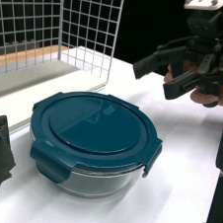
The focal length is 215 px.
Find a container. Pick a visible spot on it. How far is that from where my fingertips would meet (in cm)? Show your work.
Where the fingertips would meet: at (112, 131), depth ≈ 11.4 cm
Container: at (97, 132), depth ≈ 23.8 cm
Forward = object depth − fingertip depth = 23.8 − 11.4 = 12.4 cm
Right of the fingertips ≈ -0.6 cm
Down from the fingertips ≈ 0.9 cm
Distance = √(forward² + right² + down²) = √(12.4² + (-0.6)² + 0.9²) = 12.4 cm
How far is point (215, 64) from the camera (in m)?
0.280
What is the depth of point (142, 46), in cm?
101.4
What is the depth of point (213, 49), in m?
0.277
